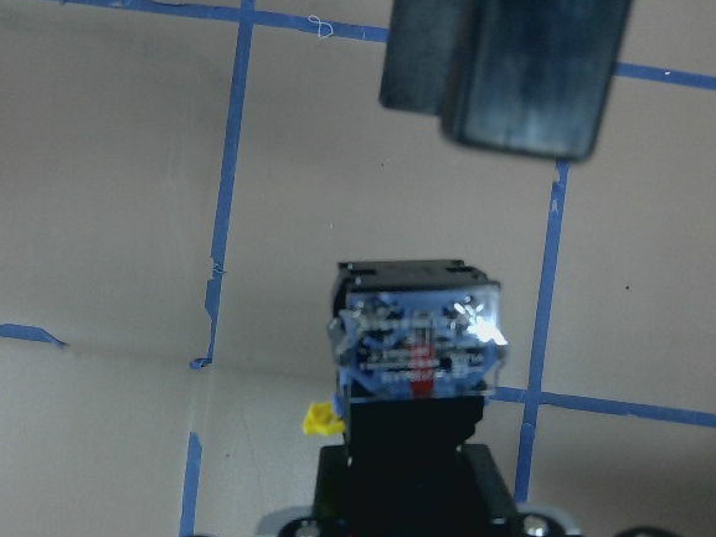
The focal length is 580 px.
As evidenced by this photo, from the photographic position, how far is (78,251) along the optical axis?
41.3 cm

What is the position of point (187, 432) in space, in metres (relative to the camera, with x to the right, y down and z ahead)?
(-0.123, 0.118, 0.414)

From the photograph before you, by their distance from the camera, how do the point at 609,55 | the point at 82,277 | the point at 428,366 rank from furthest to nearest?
the point at 82,277 → the point at 428,366 → the point at 609,55

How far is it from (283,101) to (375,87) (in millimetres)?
67

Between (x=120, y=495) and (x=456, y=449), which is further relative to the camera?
(x=120, y=495)

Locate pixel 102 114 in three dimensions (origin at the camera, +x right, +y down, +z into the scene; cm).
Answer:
(-18.3, -11.0, 41.3)

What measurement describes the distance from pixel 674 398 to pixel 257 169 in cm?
34.8

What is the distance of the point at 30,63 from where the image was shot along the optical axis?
412mm

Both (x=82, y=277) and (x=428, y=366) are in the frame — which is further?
(x=82, y=277)

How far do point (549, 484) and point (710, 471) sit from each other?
4.74 inches

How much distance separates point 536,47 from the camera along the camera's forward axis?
0.254ft

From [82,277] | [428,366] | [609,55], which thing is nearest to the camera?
[609,55]

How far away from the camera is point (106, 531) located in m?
0.412

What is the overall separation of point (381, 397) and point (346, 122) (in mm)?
325

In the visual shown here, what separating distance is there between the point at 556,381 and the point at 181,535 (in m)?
0.294

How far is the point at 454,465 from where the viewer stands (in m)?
0.128

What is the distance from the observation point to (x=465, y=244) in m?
0.417

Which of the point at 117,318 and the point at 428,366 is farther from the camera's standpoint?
the point at 117,318

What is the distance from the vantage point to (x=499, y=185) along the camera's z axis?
0.419 m

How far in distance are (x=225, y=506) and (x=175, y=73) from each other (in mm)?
314

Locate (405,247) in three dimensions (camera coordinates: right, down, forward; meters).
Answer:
(0.034, -0.015, 0.416)

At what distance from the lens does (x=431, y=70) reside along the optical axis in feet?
0.504

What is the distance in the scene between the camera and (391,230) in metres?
0.417
